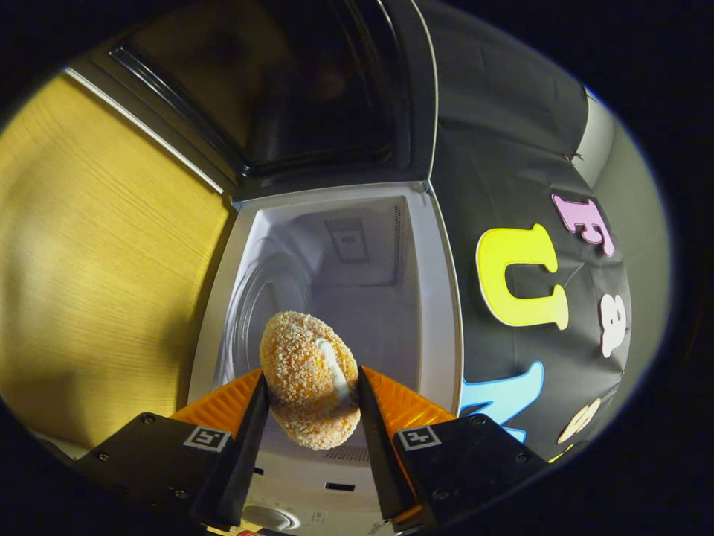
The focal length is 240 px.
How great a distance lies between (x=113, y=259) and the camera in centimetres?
10.3

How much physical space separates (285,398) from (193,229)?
198 mm

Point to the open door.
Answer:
[282,97]

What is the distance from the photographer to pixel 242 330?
201 mm

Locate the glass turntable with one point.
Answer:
[251, 312]

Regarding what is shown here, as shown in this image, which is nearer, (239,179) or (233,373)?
(233,373)

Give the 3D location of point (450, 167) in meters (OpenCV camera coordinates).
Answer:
(0.301, -0.343, 0.635)

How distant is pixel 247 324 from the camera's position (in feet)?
0.683

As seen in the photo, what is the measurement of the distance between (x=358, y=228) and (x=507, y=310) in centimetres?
44.3

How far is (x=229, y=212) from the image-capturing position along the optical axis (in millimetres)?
249

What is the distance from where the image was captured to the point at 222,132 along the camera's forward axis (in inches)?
6.07

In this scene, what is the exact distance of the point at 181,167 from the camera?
0.549 ft

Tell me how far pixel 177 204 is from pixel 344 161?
0.168 m

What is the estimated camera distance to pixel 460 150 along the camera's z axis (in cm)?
63.6

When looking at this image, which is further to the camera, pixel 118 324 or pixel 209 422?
pixel 118 324

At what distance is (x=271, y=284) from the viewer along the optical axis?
0.257 m

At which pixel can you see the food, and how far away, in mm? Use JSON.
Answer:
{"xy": [298, 356], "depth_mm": 110}

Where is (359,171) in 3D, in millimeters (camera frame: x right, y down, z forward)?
(6, -106, 216)

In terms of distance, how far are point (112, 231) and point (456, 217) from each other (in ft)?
2.222

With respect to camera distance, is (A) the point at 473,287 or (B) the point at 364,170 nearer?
(B) the point at 364,170
